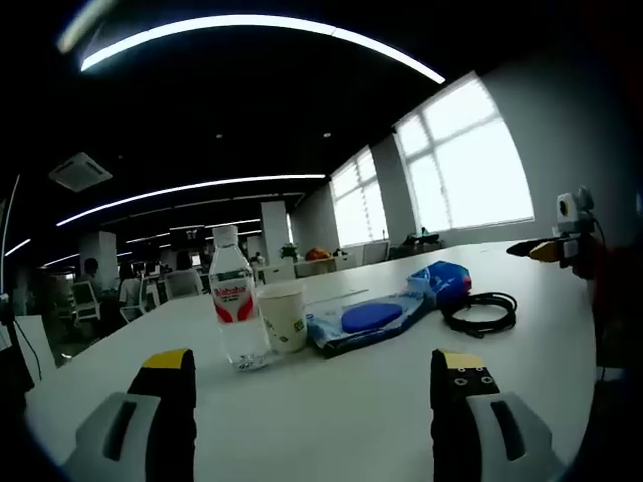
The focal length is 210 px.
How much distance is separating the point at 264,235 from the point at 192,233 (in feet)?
8.63

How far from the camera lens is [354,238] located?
495.7cm

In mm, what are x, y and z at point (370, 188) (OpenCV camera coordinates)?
(1066, -1362, 4192)

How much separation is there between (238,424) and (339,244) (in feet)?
18.12

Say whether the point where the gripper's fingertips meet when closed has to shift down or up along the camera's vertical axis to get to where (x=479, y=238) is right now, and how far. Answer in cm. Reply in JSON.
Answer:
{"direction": "up", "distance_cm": 24.2}

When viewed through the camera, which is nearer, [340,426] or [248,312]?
[340,426]

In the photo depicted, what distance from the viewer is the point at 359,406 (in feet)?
0.48

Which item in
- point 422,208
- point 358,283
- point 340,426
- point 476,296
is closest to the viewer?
point 340,426

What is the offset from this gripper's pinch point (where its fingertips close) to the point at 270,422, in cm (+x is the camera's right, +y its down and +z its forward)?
(-3.8, 9.2, 1.0)

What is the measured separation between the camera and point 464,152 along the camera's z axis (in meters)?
2.09

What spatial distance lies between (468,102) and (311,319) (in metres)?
3.23

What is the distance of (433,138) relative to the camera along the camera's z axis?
251.1 cm

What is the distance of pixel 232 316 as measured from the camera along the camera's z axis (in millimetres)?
225

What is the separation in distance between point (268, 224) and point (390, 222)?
10.700 feet

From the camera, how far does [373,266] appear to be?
1.19 meters

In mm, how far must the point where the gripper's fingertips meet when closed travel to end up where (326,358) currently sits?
147

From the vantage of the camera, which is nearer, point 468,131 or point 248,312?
point 248,312

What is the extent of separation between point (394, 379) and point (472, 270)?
1.886ft

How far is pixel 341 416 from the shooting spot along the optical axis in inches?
5.38

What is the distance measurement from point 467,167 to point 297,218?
5.07m

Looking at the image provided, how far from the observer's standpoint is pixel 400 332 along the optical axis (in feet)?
0.91

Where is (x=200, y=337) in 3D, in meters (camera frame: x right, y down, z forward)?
(-0.235, 0.167, 0.350)

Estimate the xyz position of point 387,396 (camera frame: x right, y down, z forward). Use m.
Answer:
(0.061, 0.127, 0.151)

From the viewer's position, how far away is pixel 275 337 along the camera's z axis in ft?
0.88

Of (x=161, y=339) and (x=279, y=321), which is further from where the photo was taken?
(x=161, y=339)

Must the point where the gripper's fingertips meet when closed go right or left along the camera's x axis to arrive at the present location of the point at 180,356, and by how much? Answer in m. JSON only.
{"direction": "left", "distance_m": 0.067}

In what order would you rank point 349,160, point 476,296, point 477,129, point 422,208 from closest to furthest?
point 476,296 < point 477,129 < point 422,208 < point 349,160
